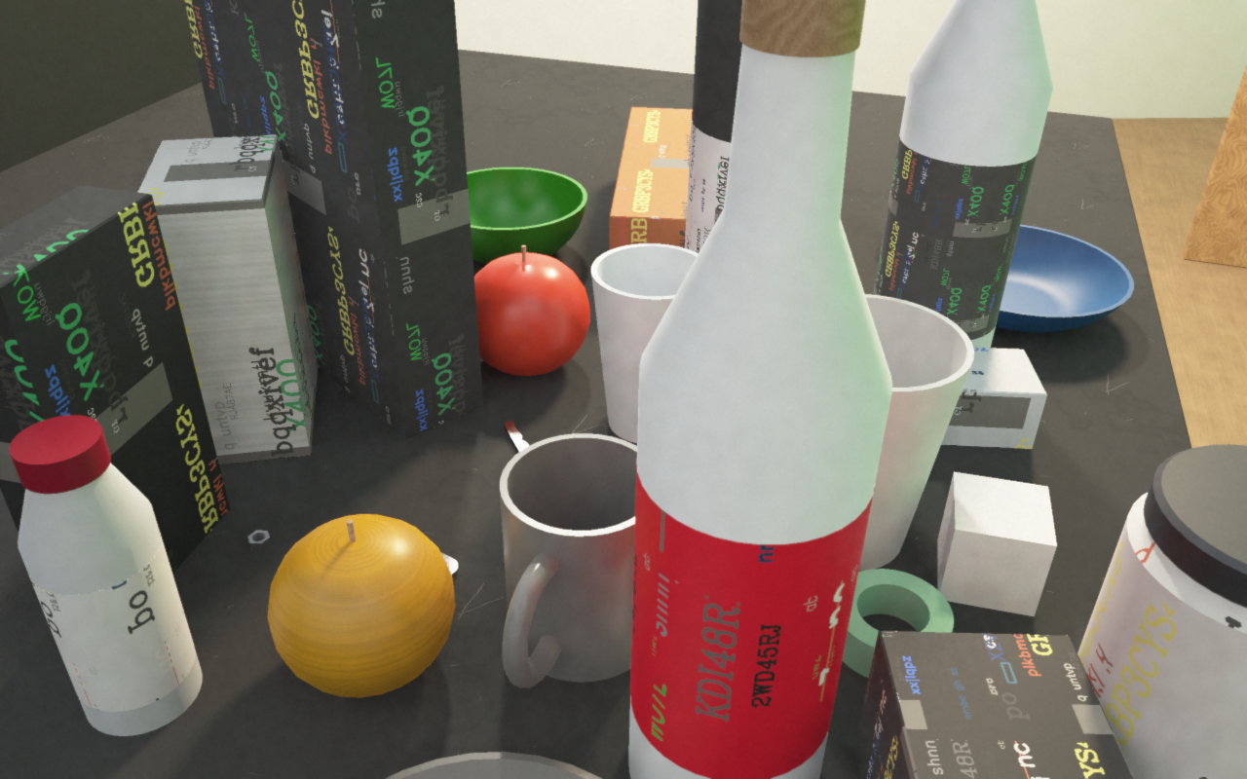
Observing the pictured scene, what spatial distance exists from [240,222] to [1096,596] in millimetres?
450

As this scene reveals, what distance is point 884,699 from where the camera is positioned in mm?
376

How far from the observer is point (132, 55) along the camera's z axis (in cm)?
105.2

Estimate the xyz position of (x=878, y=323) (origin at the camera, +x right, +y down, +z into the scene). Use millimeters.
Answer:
(126, -32, 512)

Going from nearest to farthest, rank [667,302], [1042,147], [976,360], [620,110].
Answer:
[667,302] < [976,360] < [1042,147] < [620,110]

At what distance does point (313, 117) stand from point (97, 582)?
26.4 cm

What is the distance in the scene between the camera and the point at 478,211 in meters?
0.826

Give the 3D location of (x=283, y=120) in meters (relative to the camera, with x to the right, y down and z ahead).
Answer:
(-0.185, -0.146, 0.564)

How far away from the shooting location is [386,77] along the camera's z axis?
49.1cm

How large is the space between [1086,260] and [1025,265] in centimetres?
4.2

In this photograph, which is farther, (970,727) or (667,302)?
(667,302)

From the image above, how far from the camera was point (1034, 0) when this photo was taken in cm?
53.9

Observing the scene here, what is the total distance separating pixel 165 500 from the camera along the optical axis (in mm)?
487

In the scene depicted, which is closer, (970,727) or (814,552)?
(814,552)

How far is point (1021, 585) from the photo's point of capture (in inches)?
18.87

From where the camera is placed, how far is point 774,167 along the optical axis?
0.264 metres

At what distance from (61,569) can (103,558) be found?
0.55 inches
